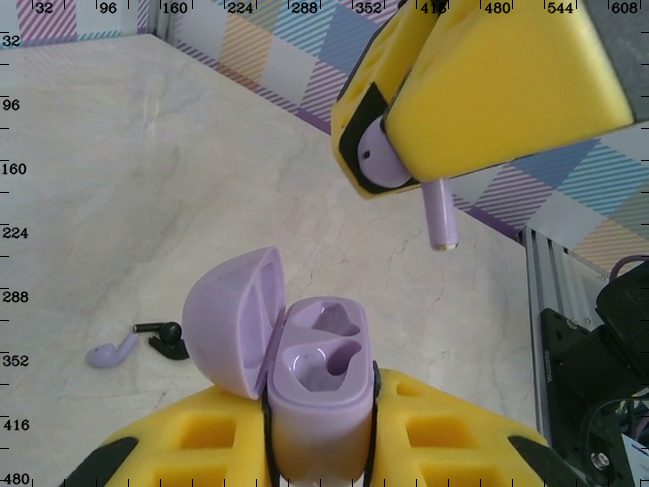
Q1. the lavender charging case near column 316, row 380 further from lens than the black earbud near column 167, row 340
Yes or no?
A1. No.

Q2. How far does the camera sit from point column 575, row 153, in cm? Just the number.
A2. 59.0

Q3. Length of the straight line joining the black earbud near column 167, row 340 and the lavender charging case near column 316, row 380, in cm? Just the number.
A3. 22.6

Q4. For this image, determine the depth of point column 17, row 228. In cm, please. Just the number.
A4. 30.5

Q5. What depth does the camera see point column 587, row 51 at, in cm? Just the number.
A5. 6.5

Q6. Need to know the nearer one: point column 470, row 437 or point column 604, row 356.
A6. point column 470, row 437

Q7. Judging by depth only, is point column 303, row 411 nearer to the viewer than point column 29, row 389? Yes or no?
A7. Yes.

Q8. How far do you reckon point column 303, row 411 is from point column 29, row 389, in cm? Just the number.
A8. 24.1

